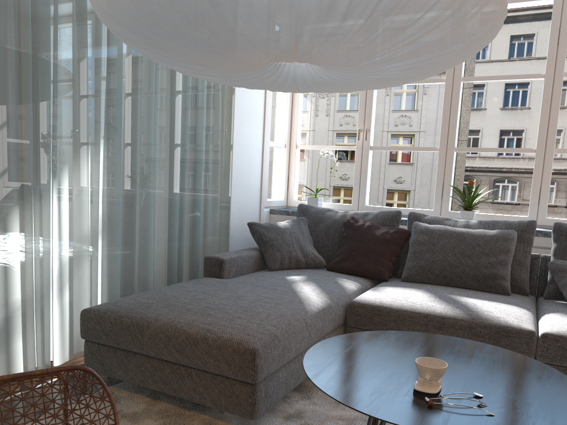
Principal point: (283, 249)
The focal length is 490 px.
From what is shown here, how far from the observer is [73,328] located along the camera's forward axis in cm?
252

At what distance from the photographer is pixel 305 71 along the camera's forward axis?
1968 millimetres

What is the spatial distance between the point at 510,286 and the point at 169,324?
214 cm

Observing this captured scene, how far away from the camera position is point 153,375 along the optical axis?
2.13 metres

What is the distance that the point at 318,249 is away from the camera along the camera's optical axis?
362 centimetres

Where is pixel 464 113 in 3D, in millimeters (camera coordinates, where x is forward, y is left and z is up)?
(55029, -20318, 15309)

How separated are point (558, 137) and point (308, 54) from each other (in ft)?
189

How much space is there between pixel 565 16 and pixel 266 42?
296cm

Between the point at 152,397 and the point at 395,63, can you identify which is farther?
the point at 152,397

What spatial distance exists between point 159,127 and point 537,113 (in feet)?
189

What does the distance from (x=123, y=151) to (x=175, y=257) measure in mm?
796

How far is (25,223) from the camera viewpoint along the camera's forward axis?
2.21 meters

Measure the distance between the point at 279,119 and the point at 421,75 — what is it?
37.3 metres

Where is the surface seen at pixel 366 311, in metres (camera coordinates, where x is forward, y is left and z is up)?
(2.68, -0.45, -0.34)

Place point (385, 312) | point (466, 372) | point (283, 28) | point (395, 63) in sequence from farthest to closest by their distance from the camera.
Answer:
point (385, 312), point (395, 63), point (466, 372), point (283, 28)

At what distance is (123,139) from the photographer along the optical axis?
2.68m

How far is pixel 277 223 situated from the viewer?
3573mm

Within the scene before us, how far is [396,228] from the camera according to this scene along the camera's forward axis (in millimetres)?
3395

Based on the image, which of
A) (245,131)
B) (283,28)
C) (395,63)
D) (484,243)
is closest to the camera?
(283,28)

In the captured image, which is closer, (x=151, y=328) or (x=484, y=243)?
(x=151, y=328)

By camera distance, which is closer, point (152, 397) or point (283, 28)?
point (283, 28)

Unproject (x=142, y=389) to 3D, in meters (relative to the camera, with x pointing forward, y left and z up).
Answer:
(2.38, 0.68, -0.68)

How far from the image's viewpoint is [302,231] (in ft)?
11.8
